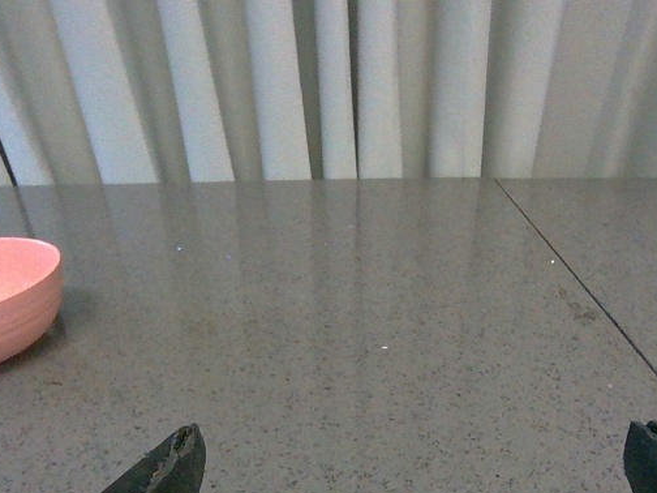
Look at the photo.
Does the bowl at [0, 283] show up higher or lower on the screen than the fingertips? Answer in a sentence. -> In the picture, the bowl at [0, 283] appears higher than the fingertips.
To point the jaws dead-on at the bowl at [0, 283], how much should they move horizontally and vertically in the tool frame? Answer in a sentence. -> In the gripper frame, pointing the fingers straight at the bowl at [0, 283] calls for a shift of 0.278 m to the left and 0.102 m down.
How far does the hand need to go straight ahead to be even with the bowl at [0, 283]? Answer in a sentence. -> The gripper's remaining advance to be level with the bowl is 0.274 m.
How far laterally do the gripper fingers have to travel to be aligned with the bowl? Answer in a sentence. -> The lateral offset of the bowl from the gripper fingertips is 0.278 m to the left.
